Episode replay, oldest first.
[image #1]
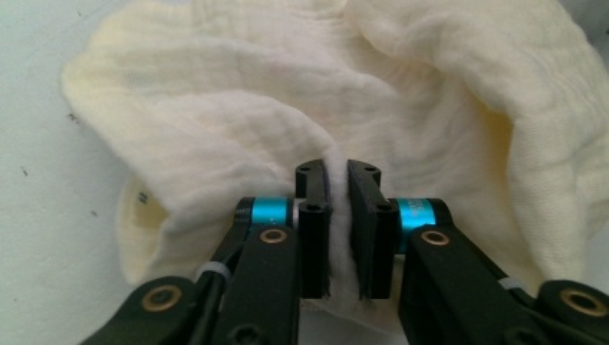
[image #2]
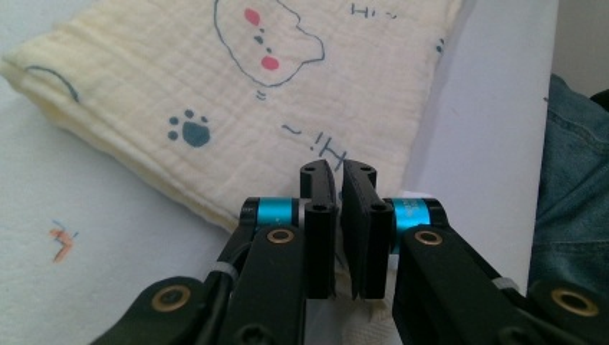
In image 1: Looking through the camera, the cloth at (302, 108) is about 0.120 m away.
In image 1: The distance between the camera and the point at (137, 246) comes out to 0.089 m.
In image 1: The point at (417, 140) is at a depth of 0.115 m.
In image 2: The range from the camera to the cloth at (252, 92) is 0.134 m.
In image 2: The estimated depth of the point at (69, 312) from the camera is 0.091 m.
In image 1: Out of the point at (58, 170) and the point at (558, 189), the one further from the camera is the point at (58, 170).
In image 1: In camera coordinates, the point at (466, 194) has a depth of 0.100 m.
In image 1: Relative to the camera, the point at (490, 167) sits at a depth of 0.098 m.
